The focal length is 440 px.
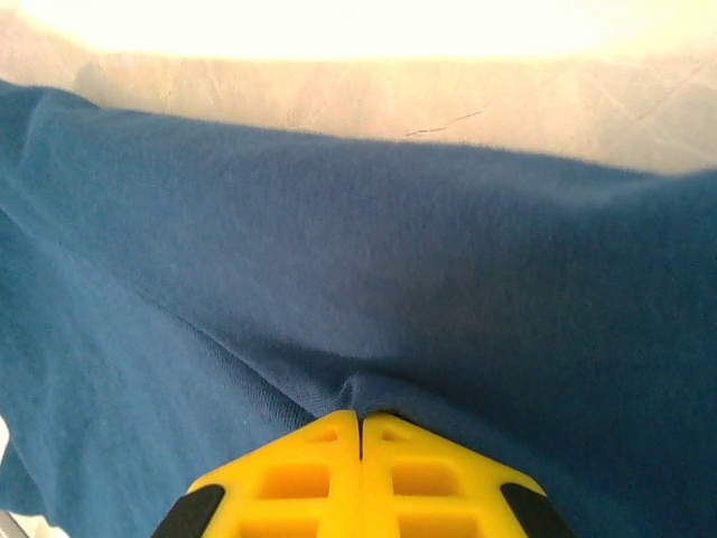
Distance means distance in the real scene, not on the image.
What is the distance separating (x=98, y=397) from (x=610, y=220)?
0.21 metres

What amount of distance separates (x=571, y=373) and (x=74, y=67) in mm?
193

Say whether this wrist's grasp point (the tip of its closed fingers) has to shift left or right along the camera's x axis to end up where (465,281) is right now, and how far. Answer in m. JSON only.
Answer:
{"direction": "right", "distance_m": 0.021}

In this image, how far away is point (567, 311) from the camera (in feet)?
0.27

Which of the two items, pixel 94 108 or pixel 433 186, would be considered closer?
pixel 433 186

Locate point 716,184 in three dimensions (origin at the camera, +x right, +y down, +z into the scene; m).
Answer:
(0.056, -0.013, 0.067)

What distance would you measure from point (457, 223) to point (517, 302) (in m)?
0.02

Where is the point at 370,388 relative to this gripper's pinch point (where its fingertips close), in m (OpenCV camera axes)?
(0.002, -0.008, 0.007)

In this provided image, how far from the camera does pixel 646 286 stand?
7.4cm

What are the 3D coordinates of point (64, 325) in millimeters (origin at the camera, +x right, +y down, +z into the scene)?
(-129, 25, 194)

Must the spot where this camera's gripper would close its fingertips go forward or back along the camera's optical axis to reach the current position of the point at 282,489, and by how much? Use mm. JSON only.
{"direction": "back", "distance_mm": 21}

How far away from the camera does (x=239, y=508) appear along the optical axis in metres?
0.06

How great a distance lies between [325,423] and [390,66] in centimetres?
7.5

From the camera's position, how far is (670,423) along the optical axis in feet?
0.25

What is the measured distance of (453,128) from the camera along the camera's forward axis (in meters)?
0.09

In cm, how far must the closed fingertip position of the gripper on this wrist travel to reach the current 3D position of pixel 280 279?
4.3

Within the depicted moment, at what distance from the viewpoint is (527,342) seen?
0.09m

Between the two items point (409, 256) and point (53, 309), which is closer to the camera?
point (409, 256)

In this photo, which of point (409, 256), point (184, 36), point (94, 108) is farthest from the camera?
point (94, 108)

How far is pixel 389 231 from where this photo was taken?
0.10m

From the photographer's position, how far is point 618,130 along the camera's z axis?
7.4 cm

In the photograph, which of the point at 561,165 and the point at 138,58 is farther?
the point at 138,58

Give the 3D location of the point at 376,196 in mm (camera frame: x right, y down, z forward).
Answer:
(5, -16, 96)

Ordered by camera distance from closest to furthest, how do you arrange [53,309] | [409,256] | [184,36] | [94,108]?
[409,256]
[184,36]
[94,108]
[53,309]

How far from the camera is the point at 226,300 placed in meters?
0.13

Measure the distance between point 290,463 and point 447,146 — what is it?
6.7 centimetres

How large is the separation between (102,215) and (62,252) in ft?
0.16
